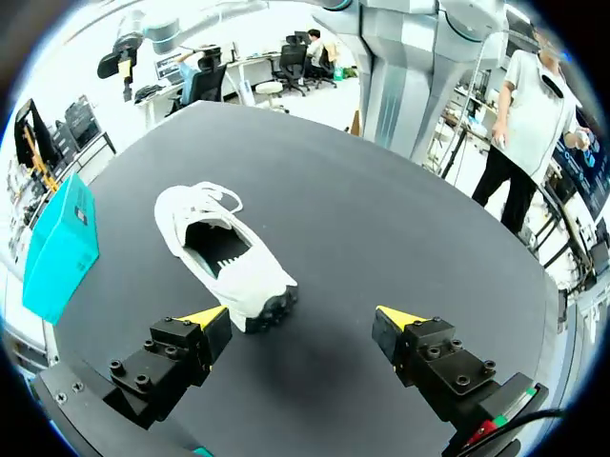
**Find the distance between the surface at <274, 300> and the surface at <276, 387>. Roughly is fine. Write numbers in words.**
one hundred nineteen millimetres

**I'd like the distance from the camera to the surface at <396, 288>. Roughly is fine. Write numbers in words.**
two hundred forty-seven millimetres

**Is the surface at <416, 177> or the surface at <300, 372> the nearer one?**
the surface at <300, 372>

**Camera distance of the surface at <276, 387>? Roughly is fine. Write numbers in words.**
one hundred seventy-nine millimetres

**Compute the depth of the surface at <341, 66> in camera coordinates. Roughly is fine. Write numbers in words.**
three thousand two hundred seventy-three millimetres

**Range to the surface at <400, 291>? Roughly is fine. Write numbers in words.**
two hundred forty-four millimetres

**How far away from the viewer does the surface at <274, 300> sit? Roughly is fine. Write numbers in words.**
one hundred sixty-eight millimetres

